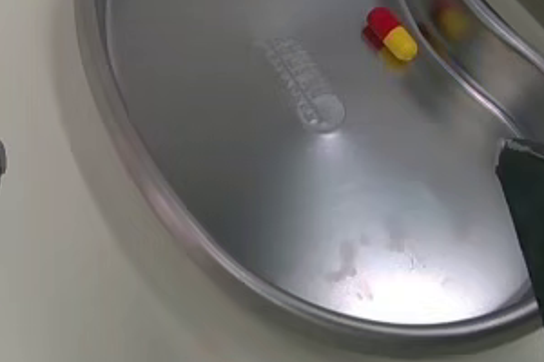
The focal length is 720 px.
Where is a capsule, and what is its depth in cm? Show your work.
Location: (387, 26)
Edge pixels: (371, 10), (412, 56)
Apparent size = √((412 − 371)² + (56 − 10)²) = 62 px
Actual size ≈ 1.9 cm
Distance from the camera = focal length × actual size ÷ apparent size = 720 × 1.9 ÷ 62 = 22.1 cm
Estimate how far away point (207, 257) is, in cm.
15.4
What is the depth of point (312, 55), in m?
0.215
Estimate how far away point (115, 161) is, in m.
0.192
